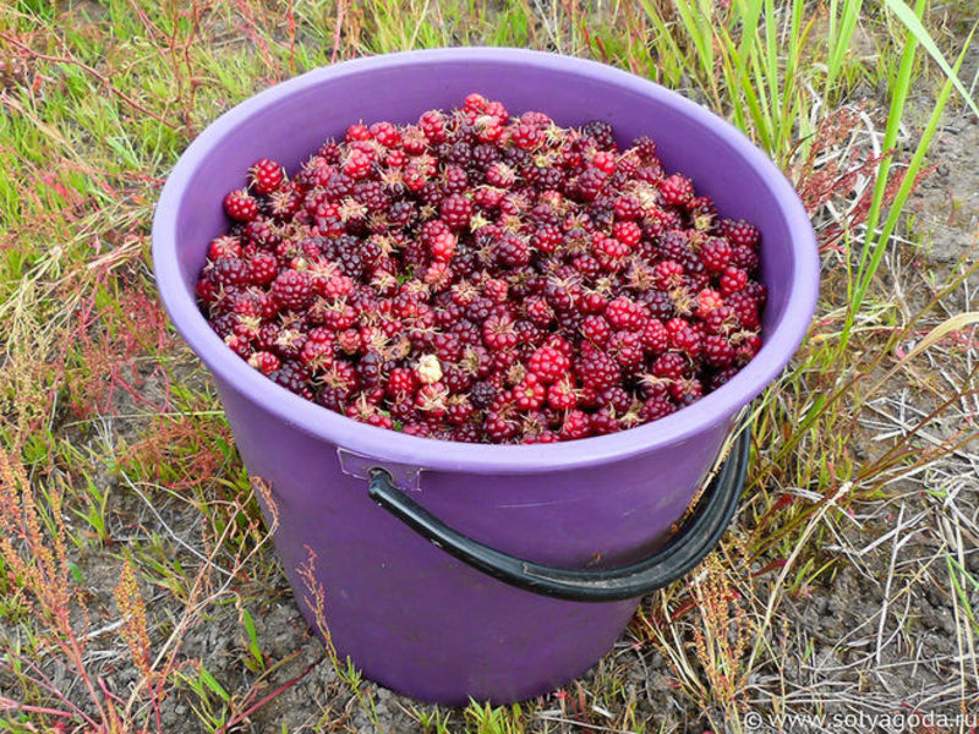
Any idea how wide the black plastic handle grip is? In inches, please. Tell me briefly. -> The physical width of the black plastic handle grip comes out to 0.5 inches.
Need depth of the bucket rim from the camera. In inches, please. Tell me briefly. -> The depth of the bucket rim is 20.1 inches.
I want to know how far the pile of berries is from the camera. In inches, please. Tell me briefly. -> The pile of berries lies at roughly 24.4 inches from the camera.
